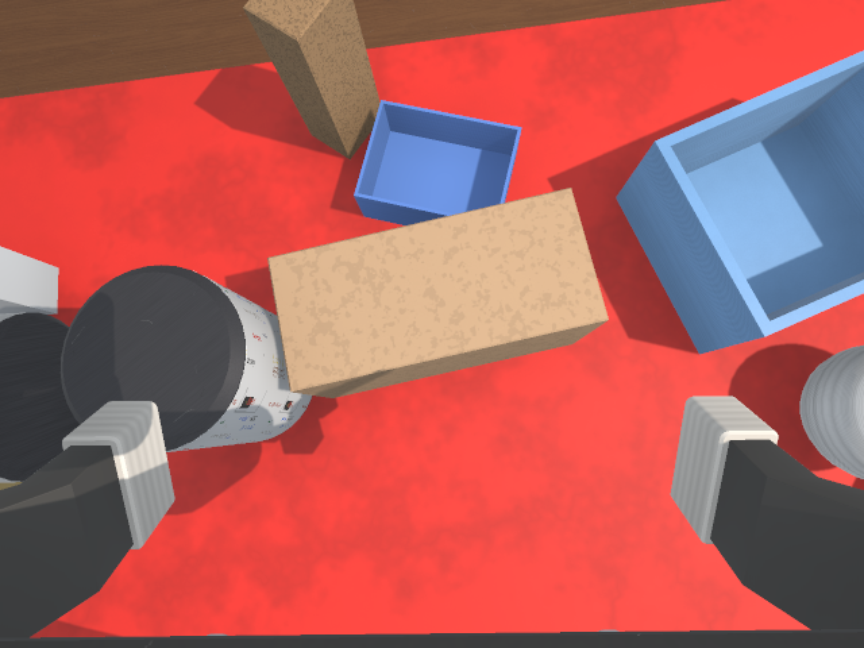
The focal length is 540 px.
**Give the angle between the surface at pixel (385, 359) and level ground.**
around 0°

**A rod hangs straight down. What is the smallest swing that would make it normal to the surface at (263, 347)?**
around 90°

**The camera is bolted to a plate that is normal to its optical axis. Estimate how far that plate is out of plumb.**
around 80°

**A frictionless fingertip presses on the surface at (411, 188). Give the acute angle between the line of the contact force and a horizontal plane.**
around 90°

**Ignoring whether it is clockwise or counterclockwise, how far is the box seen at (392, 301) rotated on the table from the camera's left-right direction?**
around 12°

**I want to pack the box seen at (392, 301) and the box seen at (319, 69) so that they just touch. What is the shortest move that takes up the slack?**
around 3 inches

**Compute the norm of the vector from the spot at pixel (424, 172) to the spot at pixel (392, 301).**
around 5 inches

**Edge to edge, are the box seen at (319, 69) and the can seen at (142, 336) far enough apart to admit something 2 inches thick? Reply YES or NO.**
YES

